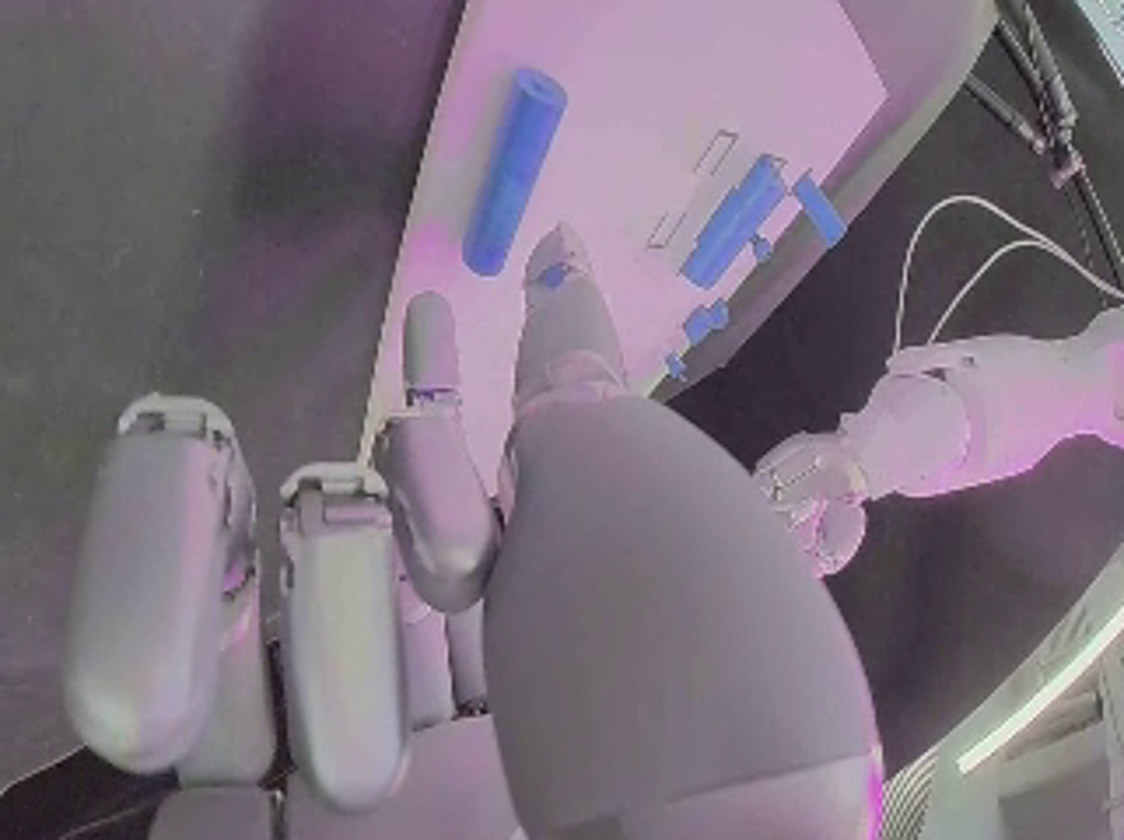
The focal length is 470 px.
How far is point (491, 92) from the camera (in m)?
0.104
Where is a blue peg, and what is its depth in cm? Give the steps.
Position in the image: (516, 173)
Edge pixels: (479, 275), (545, 76)
Apparent size = √((545 − 479)² + (275 − 76)²) = 210 px
Physical size ≈ 4.8 cm
Distance from the camera = focal length × physical size / apparent size = 470 × 4.8 / 210 = 10.7 cm
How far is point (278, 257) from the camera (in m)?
0.105
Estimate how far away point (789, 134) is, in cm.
22.3
